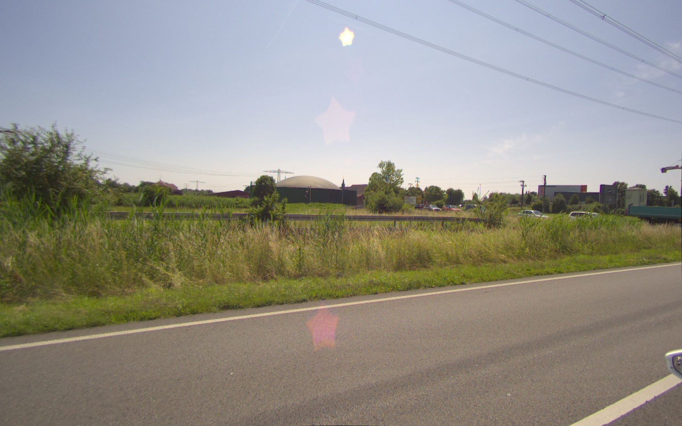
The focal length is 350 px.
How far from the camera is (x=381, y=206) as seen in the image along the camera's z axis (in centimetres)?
5751

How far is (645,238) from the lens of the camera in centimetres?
1877

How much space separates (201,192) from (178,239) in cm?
7391

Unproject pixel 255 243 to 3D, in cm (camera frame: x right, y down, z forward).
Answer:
(-206, 63, 820)

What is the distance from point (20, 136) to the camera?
12.1 metres

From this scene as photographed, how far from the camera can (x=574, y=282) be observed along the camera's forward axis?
313 inches

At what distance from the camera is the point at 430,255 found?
10458mm

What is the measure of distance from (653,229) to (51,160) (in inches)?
1157

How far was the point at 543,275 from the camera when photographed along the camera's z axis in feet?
29.1

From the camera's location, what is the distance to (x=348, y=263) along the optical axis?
29.7 ft

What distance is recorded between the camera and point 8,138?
12888mm

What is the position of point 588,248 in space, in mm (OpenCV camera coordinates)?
(10237, 1313, 14617)

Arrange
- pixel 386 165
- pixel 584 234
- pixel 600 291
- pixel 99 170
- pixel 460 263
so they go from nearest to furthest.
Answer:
pixel 600 291, pixel 460 263, pixel 99 170, pixel 584 234, pixel 386 165

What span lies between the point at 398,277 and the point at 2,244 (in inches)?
290

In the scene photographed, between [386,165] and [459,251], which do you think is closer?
[459,251]

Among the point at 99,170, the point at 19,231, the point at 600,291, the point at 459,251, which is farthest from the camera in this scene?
the point at 99,170

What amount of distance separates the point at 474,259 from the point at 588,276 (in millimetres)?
3104

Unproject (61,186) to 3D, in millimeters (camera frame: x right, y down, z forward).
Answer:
(-10007, -1007, 12429)

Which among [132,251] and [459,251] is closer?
[132,251]

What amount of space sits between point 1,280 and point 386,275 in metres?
6.67

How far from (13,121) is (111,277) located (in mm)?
9403

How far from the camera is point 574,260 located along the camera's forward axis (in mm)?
10856

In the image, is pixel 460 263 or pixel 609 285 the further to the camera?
pixel 460 263
